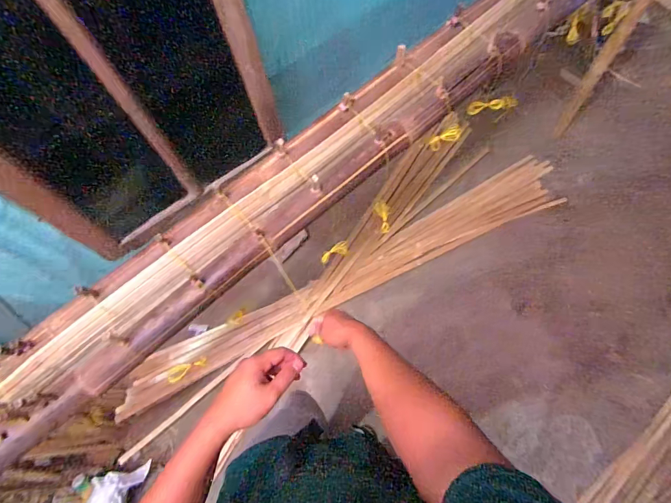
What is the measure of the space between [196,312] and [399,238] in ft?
3.606

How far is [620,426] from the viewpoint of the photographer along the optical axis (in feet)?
4.658

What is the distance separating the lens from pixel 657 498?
1249mm

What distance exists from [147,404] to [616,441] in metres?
1.788

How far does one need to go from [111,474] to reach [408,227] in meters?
1.442

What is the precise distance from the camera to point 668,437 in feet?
4.347

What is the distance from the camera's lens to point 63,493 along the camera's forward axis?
1.174 metres

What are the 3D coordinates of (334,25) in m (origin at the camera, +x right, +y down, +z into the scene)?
(-0.001, -0.636, 1.044)

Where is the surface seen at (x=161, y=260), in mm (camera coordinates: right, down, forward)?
(-344, 18, 735)

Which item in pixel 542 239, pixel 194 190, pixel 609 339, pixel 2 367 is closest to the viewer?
pixel 2 367

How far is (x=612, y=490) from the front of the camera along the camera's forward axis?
1.300 meters

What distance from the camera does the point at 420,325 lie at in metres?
1.661

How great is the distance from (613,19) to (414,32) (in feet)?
2.320

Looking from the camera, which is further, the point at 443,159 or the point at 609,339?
the point at 443,159

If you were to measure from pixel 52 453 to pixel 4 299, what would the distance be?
66.7cm

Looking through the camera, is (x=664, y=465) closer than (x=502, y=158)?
Yes

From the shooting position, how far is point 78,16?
637 mm

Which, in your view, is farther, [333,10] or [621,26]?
[621,26]

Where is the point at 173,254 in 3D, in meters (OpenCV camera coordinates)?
(-0.326, 0.006, 0.746)

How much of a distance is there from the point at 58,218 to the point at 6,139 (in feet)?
0.759

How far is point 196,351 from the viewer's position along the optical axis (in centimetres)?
152.1

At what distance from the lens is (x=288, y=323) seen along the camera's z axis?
1.501m

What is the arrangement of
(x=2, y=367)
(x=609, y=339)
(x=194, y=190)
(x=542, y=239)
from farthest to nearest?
(x=542, y=239) → (x=609, y=339) → (x=194, y=190) → (x=2, y=367)
